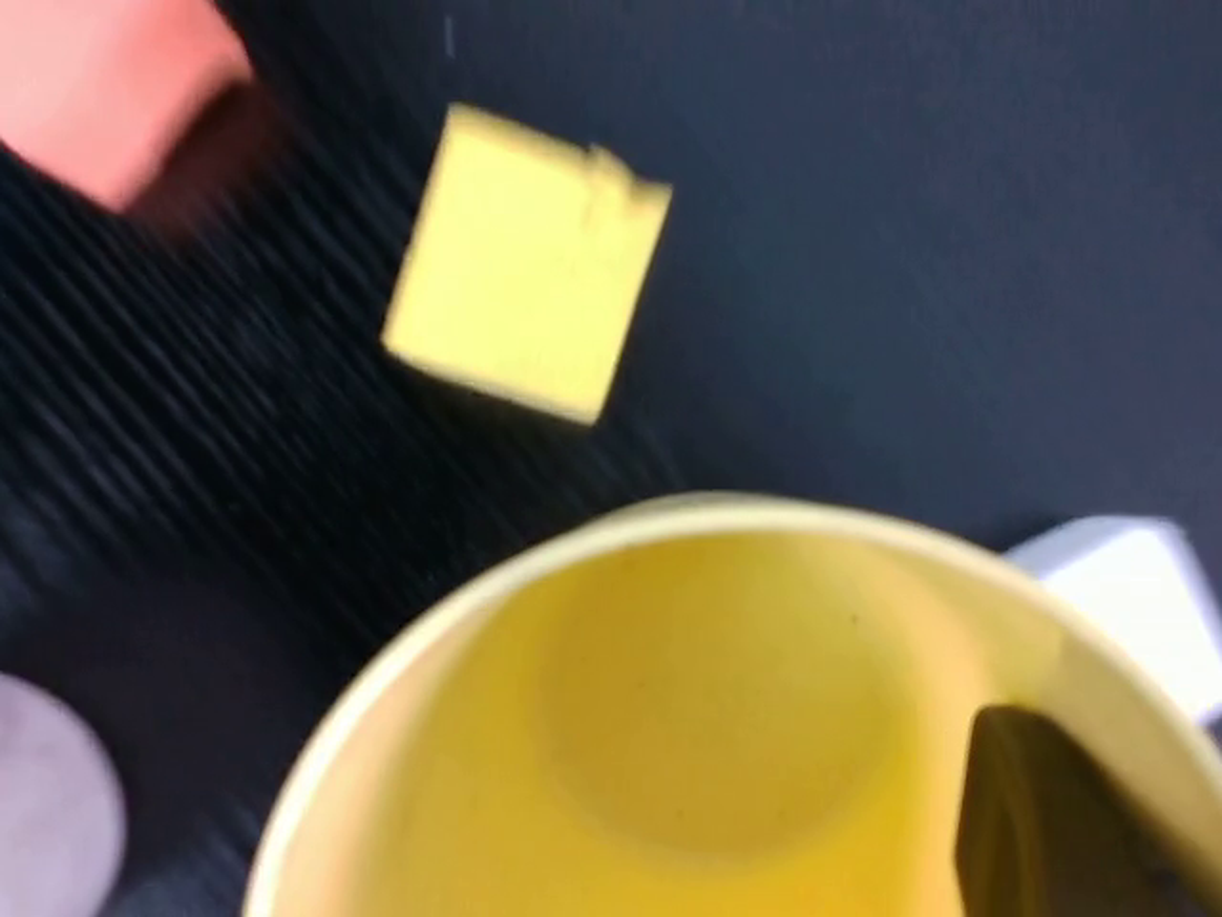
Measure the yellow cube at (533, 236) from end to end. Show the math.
True size ≈ 4.7 cm
Endpoints: (483, 391), (564, 144)
Apparent size = √((564 - 483)² + (391 - 144)²) = 260 px
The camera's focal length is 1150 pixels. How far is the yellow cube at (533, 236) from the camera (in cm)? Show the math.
Depth = focal length × true size / apparent size = 1150 × 4.7 / 260 = 20.8 cm
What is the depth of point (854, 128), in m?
0.213
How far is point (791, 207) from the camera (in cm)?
21.3
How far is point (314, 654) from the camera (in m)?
0.211
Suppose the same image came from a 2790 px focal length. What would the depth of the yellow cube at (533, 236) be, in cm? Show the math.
Depth = focal length × true size / apparent size = 2790 × 4.7 / 260 = 50.4 cm
